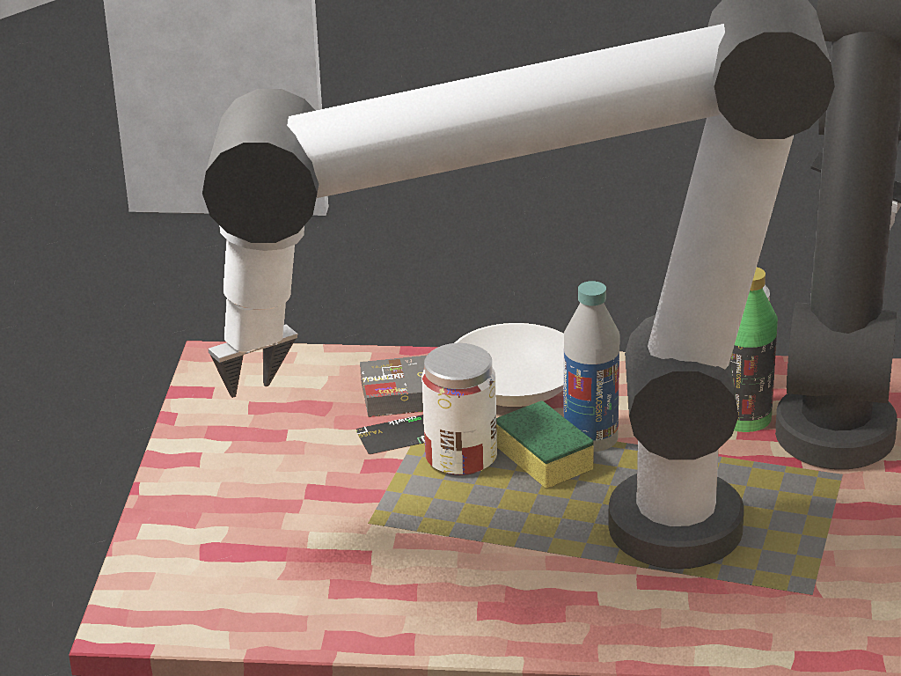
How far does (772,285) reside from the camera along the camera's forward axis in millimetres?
4227

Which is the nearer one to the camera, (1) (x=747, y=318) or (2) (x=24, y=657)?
(1) (x=747, y=318)

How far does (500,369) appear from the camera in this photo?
2490mm

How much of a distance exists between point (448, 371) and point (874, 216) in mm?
475

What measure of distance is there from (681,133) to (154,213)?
1.201m

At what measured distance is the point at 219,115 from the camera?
441.9 centimetres

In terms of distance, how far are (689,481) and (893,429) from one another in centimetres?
30.1

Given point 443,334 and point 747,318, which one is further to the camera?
point 443,334

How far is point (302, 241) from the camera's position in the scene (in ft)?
14.550

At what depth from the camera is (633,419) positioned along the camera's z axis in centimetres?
208.2

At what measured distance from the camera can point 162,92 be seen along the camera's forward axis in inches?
173.38

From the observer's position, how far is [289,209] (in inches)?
77.72

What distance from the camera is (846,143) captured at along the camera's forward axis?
7.243ft

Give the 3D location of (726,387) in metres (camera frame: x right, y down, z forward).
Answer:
(0.267, 0.048, 2.059)

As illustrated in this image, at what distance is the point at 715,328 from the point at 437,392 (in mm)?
350

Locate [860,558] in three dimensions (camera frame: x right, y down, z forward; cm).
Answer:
(41.9, 22.5, 217.3)

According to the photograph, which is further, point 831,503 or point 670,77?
point 831,503
